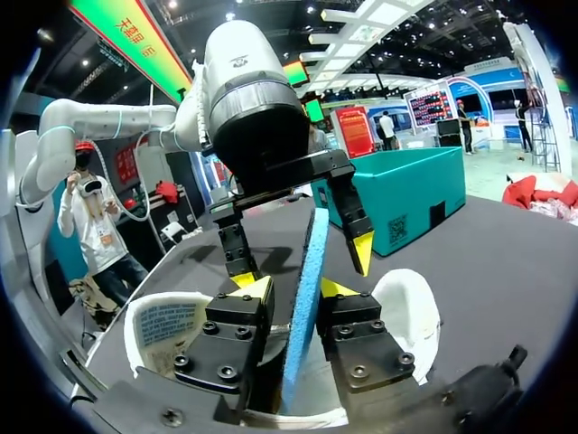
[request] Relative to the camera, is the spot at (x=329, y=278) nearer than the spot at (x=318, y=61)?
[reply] Yes
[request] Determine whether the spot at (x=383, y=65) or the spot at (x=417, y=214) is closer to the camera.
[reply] The spot at (x=417, y=214)
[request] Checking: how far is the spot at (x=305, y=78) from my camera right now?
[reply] 6.53 m
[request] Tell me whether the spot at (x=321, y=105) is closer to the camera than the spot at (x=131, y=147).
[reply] No
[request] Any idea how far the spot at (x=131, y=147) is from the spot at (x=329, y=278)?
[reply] 6.11 m
